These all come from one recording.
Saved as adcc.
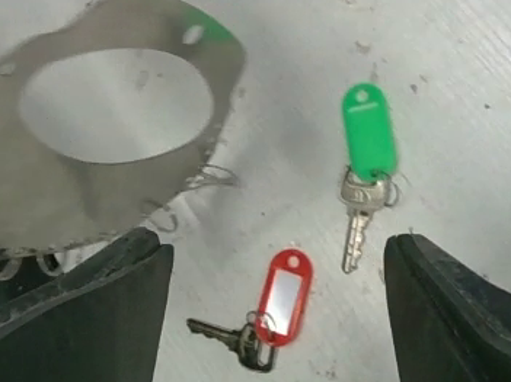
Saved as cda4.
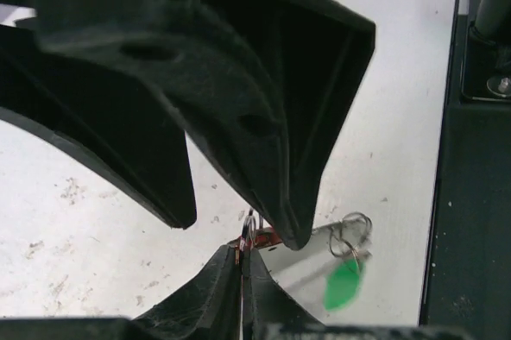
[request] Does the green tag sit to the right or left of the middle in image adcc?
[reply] Right.
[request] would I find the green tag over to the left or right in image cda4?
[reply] Right.
